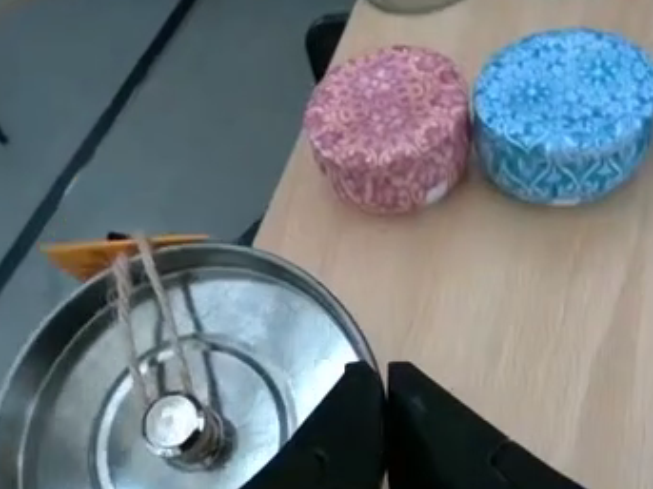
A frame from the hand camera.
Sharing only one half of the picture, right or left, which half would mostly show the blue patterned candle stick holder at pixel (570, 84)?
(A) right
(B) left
A
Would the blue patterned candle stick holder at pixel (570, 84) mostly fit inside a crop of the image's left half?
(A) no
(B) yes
A
